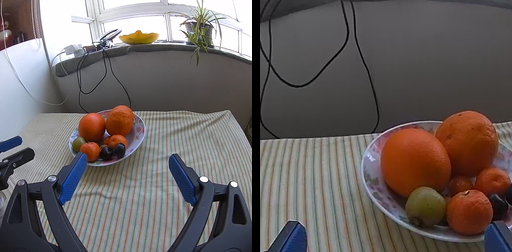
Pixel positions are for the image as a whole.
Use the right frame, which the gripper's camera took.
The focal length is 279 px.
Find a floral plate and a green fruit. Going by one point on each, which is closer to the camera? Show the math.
Floral plate: pixel (372, 162), depth ≈ 28.9 cm
Green fruit: pixel (425, 206), depth ≈ 22.3 cm
Depths: 22.3 < 28.9
Closer to the camera: green fruit
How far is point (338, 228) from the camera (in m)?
0.250
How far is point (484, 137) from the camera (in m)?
0.270
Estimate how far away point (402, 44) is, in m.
0.509
